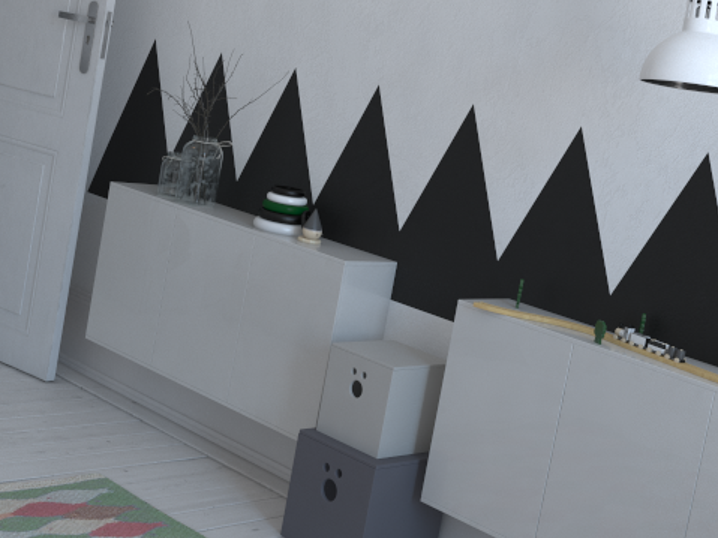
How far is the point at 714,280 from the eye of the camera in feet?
8.61

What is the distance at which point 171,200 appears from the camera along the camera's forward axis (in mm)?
3622

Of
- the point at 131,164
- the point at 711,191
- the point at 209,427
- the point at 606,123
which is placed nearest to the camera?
the point at 711,191

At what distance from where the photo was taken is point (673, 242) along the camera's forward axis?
2689 mm

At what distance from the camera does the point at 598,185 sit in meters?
2.82

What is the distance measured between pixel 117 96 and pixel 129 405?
937mm

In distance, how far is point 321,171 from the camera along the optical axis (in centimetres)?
343

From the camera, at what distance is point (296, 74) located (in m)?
3.50

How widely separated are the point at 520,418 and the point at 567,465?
0.14m

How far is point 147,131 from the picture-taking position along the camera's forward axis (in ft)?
13.0

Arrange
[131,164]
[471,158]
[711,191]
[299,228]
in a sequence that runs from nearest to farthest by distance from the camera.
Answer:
[711,191]
[471,158]
[299,228]
[131,164]

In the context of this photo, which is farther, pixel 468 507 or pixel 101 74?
pixel 101 74

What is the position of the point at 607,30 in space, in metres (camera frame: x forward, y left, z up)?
(2.80, -0.53, 0.51)

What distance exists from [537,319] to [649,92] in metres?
0.53

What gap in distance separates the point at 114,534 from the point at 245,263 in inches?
30.6

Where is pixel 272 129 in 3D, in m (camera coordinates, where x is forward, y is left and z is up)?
(3.56, 0.23, 0.37)

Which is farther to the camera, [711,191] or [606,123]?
[606,123]

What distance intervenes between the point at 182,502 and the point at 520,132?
117 centimetres

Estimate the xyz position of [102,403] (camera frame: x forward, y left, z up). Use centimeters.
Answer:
(384, 72, -38)

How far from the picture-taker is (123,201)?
147 inches

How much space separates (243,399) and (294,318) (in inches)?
10.8

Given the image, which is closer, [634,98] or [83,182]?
[634,98]

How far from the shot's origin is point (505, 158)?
3.00 meters
